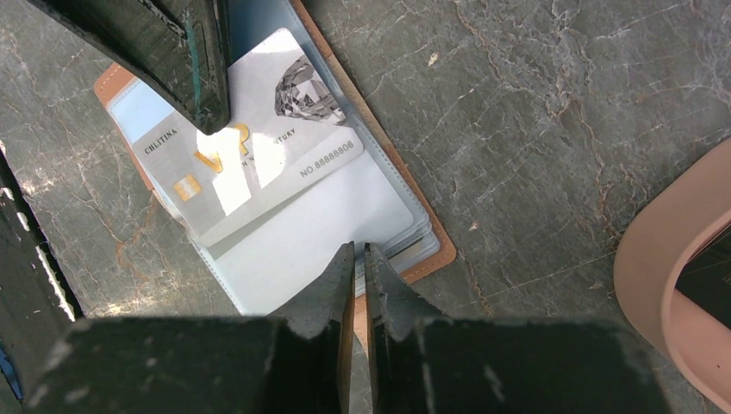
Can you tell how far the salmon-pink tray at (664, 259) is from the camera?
117 millimetres

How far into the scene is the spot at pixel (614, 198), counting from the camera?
152 millimetres

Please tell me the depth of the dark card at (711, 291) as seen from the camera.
147 millimetres

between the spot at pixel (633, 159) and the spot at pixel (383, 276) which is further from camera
The spot at pixel (633, 159)

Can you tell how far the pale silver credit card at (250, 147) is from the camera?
154 millimetres

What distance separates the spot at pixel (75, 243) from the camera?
201 millimetres

